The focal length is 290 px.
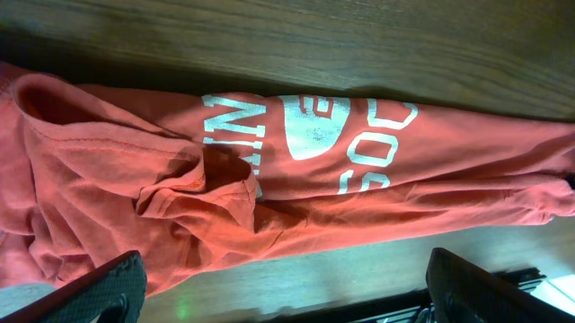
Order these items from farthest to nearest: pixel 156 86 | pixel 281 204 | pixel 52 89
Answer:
pixel 281 204 > pixel 156 86 > pixel 52 89

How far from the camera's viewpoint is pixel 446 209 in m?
0.320

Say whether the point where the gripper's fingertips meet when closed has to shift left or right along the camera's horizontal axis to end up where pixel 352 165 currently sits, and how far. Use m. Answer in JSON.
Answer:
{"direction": "right", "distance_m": 0.057}

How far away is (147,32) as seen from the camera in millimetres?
163

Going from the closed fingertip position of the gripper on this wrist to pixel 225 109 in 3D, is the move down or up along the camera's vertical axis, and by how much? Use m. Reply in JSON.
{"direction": "up", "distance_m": 0.068}

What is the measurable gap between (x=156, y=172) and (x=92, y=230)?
0.062 metres

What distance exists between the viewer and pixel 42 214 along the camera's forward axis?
0.192 meters

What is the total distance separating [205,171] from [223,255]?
77 millimetres

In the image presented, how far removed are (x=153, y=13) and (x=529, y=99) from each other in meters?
0.358

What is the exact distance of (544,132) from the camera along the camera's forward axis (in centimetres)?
32.2

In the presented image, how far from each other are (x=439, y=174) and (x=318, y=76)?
0.176 m

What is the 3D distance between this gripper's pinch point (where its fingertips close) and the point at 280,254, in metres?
0.190

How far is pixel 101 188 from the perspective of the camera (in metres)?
0.186

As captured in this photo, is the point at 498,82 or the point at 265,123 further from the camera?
the point at 498,82

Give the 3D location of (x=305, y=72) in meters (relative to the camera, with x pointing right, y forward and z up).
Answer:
(0.012, 0.206, 0.064)

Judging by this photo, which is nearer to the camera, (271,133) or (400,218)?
(271,133)

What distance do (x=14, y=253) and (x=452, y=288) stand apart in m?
0.269

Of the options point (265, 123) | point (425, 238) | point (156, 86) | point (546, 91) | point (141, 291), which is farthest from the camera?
point (425, 238)

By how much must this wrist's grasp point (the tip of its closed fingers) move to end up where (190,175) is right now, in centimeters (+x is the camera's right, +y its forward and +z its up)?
(-6.3, 9.3, 2.5)

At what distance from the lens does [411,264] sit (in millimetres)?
408

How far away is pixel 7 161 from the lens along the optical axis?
0.169 m

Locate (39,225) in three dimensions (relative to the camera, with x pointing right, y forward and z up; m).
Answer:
(-0.168, 0.195, -0.043)

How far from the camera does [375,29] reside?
0.207 meters

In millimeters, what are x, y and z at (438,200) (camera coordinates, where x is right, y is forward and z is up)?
(162, 313, -41)

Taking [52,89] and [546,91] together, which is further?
[546,91]

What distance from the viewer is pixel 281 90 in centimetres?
20.7

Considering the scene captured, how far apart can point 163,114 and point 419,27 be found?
19.2 cm
